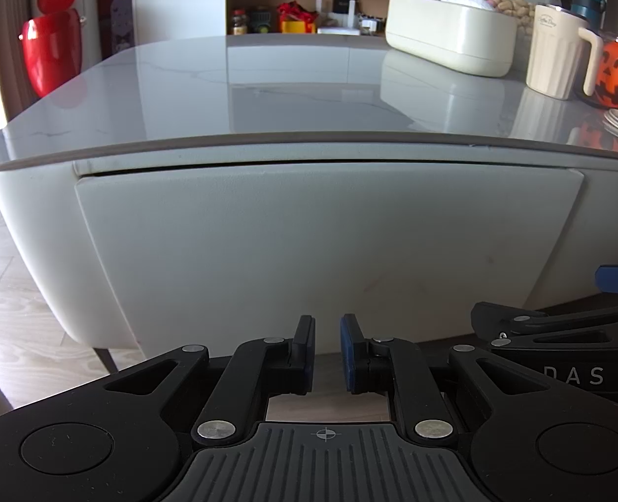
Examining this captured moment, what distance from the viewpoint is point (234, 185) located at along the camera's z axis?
261 millimetres

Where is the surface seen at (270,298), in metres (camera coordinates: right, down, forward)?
(-0.035, 0.043, 0.337)

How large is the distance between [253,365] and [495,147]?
0.899 ft

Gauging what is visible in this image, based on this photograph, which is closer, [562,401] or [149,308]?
[562,401]

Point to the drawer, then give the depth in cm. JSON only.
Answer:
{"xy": [324, 244], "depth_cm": 30.4}

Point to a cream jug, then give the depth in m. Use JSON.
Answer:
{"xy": [558, 51], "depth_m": 0.391}

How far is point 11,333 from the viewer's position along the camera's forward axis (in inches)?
22.03

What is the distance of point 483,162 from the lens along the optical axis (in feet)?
0.919

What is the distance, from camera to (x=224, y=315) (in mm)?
345

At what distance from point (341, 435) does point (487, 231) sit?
30.8 centimetres

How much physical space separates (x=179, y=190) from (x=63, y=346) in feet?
1.675

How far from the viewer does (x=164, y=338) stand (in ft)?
1.185

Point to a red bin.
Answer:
[50,44]

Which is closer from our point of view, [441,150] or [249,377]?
[249,377]

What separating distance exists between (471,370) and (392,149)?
0.212 metres

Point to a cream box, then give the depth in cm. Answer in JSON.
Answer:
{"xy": [452, 37], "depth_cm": 46.0}

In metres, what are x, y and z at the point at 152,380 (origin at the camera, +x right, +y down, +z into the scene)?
(-0.039, 0.032, 0.083)

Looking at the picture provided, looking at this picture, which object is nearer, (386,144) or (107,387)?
(107,387)

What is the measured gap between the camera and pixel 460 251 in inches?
13.13

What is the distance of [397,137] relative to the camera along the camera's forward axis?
26.1 cm

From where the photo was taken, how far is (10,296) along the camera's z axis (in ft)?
2.081
